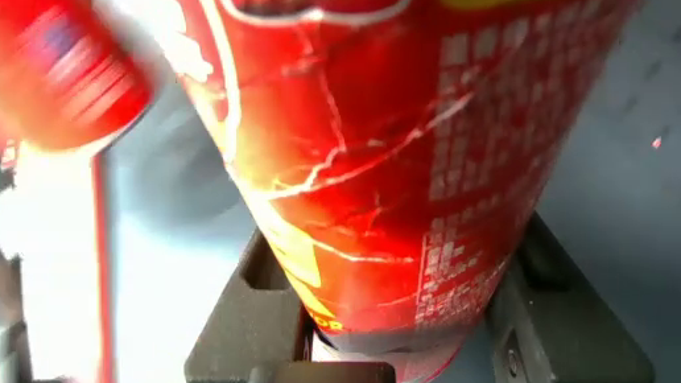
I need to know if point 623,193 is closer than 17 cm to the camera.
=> No
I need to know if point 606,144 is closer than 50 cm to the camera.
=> Yes
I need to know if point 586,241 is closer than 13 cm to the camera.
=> No
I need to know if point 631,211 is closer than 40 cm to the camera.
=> Yes
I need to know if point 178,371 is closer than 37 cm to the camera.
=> Yes
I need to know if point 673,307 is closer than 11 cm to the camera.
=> No
